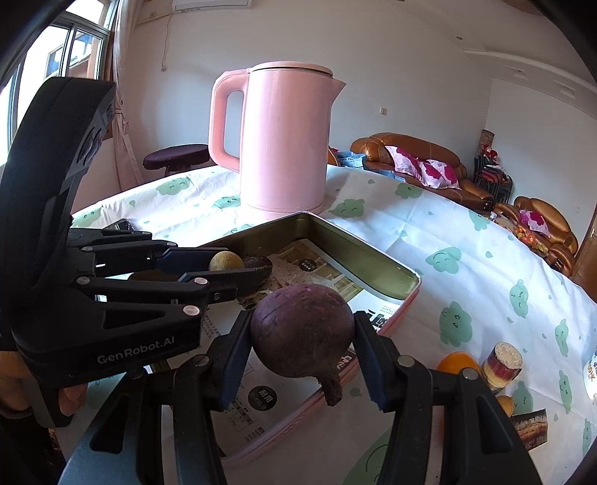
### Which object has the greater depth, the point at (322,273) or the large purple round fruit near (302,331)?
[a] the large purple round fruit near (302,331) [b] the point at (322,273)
b

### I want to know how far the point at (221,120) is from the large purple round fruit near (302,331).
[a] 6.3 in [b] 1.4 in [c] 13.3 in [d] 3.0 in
c

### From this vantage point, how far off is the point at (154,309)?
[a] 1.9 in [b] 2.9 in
b

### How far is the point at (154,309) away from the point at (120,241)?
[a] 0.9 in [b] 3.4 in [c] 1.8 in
b

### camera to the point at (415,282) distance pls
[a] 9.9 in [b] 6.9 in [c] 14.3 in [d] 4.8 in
b

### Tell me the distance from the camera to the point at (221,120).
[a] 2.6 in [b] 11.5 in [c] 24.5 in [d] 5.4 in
b

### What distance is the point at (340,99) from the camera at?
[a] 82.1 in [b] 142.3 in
a

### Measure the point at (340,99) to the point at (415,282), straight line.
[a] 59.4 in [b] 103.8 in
b

